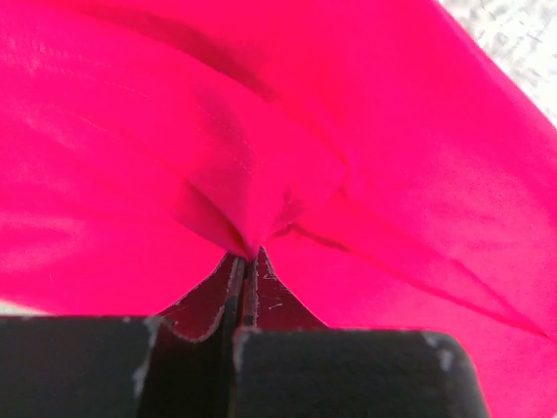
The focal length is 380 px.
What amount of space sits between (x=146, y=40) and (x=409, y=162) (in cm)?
15.0

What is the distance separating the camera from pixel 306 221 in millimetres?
221

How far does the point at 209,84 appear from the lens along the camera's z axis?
168mm

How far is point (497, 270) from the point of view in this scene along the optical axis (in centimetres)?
28.7

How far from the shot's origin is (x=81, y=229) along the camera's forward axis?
0.616ft

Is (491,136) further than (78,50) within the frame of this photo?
Yes

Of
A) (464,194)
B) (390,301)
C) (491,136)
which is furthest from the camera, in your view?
(390,301)

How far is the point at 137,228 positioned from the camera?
0.20 m

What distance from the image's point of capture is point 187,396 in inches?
2.07

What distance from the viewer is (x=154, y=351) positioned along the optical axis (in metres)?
0.04

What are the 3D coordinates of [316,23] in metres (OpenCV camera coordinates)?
(0.016, -0.079, 0.164)

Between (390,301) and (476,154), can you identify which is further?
(390,301)

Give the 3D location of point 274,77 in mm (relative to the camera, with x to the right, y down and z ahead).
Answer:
(-2, -61, 176)

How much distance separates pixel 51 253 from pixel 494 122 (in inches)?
9.69

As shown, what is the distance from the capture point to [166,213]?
19.3 centimetres

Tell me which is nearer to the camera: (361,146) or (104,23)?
(104,23)

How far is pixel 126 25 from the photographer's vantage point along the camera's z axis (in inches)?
6.00

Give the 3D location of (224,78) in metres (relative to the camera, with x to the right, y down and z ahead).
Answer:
(-0.024, -0.058, 0.170)

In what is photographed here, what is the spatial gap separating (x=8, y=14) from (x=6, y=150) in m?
0.06

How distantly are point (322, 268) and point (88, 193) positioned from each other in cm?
14.0

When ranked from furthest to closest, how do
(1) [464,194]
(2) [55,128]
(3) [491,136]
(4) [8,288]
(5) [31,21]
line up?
(1) [464,194], (3) [491,136], (4) [8,288], (2) [55,128], (5) [31,21]

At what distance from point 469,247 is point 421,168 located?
81mm

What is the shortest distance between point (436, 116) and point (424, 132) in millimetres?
10
